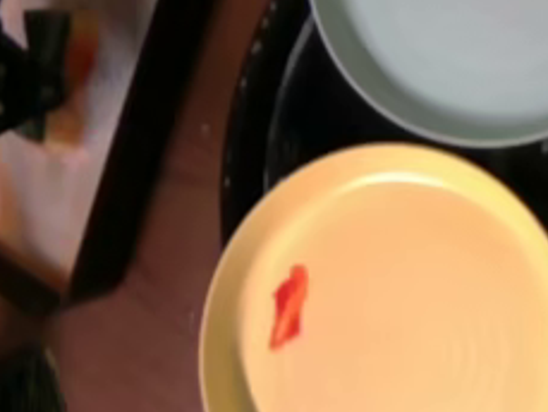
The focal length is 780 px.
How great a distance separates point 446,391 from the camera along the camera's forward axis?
14.23 inches

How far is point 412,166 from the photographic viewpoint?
0.365 metres

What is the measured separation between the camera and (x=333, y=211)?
1.286ft

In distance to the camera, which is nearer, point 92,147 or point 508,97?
point 508,97

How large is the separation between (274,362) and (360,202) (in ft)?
0.307

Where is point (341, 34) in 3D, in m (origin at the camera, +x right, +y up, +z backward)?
(0.033, 0.085, -0.381)

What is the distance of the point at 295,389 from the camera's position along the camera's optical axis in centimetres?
40.6

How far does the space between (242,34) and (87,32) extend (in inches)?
4.71

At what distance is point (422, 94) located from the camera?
0.368 meters

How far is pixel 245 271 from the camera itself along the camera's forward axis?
0.410 meters

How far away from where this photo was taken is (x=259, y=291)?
1.348ft

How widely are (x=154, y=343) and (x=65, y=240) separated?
90 mm

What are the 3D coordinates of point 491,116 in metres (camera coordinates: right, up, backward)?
(0.101, 0.041, -0.347)

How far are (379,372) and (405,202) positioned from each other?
0.083 m

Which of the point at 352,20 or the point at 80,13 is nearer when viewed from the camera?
the point at 352,20

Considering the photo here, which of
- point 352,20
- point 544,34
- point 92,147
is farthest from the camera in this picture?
point 92,147

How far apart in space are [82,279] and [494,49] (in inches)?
10.54

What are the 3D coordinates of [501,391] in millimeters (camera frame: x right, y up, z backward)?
(102, -84, -345)

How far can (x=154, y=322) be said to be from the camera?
48.5 centimetres

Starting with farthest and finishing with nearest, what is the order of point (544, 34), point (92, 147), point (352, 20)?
point (92, 147)
point (352, 20)
point (544, 34)

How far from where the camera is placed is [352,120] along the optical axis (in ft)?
1.315

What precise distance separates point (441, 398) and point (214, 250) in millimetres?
160
